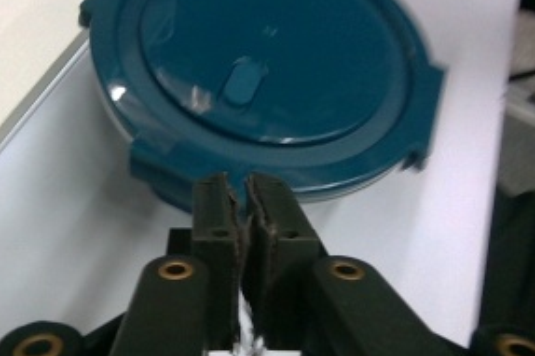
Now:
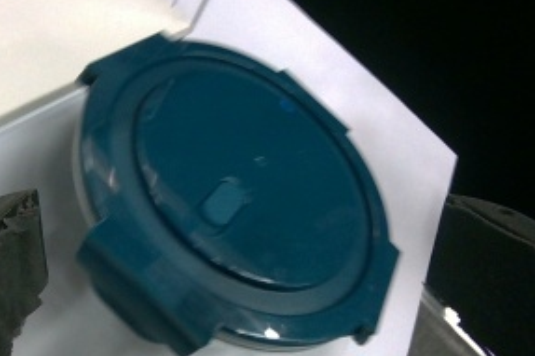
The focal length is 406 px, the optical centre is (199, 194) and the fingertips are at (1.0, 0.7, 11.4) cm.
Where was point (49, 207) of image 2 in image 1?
[105, 149]
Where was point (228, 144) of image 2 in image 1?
[233, 28]
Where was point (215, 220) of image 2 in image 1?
[239, 101]
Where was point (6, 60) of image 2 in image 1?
[23, 31]
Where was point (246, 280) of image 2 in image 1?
[283, 144]
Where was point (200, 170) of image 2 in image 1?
[212, 62]
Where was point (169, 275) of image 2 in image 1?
[210, 162]
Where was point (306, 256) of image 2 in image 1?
[340, 104]
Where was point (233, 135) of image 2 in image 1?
[236, 17]
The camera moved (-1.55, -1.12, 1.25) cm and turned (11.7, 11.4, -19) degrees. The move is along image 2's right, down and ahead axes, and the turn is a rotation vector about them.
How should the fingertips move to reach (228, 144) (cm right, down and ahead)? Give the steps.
Same point in image 1: (233, 28)
Lens distortion: small
Without the rotation = (233, 28) rotated by (-11.7, -11.4, 19) degrees = (189, 124)
Shift in x = 189 - 228 = -39 px
Pixels from centre = 189 - 199 = -10 px
Depth = (focal length * move right - pixels from centre * move ahead) / shift = (406 * (-1.55) - (-10) * 1.25) / (-39) = (-629.3 - (-12.5)) / (-39) = -616.8 / (-39) = 15.8 cm
Right of the camera = (x - centre x) * depth / focal length = (228 - 199) * 15.8 / 406 = 1.1 cm
Down from the camera = (y - centre y) * depth / focal length = (144 - 194) * 15.8 / 406 = -1.9 cm
Offset = (right, down, depth) - fingertips = (1.1, -1.9, 15.8) - (1.0, 0.7, 11.4) = (0.1, -2.6, 4.4) cm
Between the fingers? no
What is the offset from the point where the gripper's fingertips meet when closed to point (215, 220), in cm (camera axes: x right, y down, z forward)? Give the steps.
Same point in image 1: (239, 101)
Lens distortion: small
Without the rotation = (239, 101) rotated by (-11.7, -11.4, 19) degrees = (173, 189)
Shift in x = 173 - 215 = -42 px
Pixels from centre = 173 - 199 = -26 px
Depth = (focal length * move right - pixels from centre * move ahead) / shift = (406 * (-1.55) - (-26) * 1.25) / (-42) = (-629.3 - (-32.5)) / (-42) = -596.8 / (-42) = 14.2 cm
Right of the camera = (x - centre x) * depth / focal length = (215 - 199) * 14.2 / 406 = 0.6 cm
Down from the camera = (y - centre y) * depth / focal length = (220 - 194) * 14.2 / 406 = 0.9 cm
Offset = (right, down, depth) - fingertips = (0.6, 0.9, 14.2) - (1.0, 0.7, 11.4) = (-0.4, 0.2, 2.8) cm
Between the fingers? no
